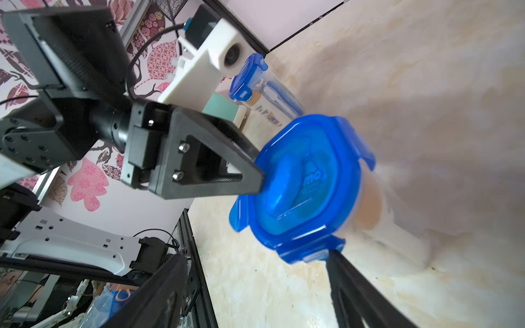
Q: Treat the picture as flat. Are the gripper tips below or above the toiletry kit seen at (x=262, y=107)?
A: below
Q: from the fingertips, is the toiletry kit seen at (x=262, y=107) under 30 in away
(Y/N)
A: Y
